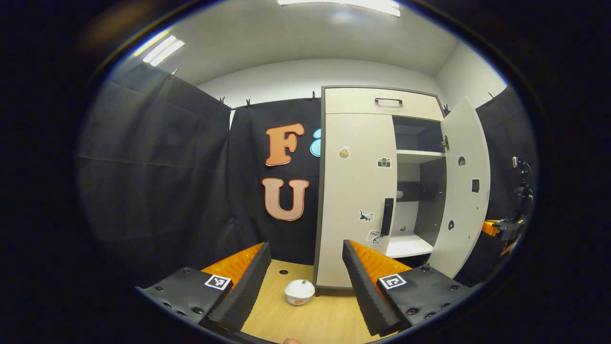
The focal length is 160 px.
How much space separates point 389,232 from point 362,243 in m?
0.11

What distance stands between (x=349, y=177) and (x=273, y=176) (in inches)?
26.63

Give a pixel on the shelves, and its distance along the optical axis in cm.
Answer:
(417, 155), 48.8 cm

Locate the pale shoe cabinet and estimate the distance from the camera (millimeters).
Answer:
(372, 102), 500 millimeters

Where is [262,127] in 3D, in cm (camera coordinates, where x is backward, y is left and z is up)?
(-111.5, 33.1, 41.2)

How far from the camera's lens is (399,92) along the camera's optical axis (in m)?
0.47

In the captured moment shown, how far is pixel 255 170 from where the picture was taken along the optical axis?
110.9cm

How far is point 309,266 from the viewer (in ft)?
3.18

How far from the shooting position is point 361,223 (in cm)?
47.8

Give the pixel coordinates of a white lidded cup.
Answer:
[300, 291]

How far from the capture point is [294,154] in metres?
1.04

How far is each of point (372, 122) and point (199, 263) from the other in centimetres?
124.3

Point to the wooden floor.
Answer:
(329, 320)

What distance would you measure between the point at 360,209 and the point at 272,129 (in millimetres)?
916

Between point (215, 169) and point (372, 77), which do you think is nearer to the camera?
point (215, 169)

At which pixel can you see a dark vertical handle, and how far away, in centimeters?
[387,217], 42.2 centimeters

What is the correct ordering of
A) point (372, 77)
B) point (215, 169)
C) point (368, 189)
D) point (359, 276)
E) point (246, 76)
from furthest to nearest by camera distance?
point (246, 76) > point (372, 77) > point (215, 169) > point (368, 189) > point (359, 276)

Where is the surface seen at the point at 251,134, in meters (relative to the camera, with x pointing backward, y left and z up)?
(-1.136, 0.431, 0.361)

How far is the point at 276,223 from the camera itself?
3.466ft

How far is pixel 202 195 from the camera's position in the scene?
2.630ft

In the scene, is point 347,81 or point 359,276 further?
point 347,81

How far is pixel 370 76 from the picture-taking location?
148.8 centimetres
